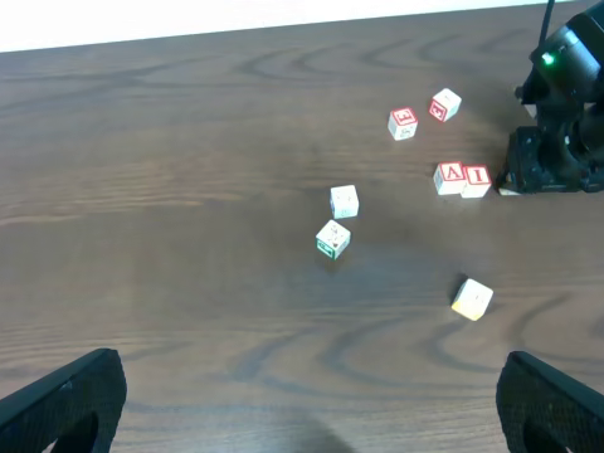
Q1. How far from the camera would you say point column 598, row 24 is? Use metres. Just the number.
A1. 0.304

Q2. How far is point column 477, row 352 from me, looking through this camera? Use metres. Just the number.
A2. 0.444

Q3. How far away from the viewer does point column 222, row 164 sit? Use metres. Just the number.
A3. 0.573

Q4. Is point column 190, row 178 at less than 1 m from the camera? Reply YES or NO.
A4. YES

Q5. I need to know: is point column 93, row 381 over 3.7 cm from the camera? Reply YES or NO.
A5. YES

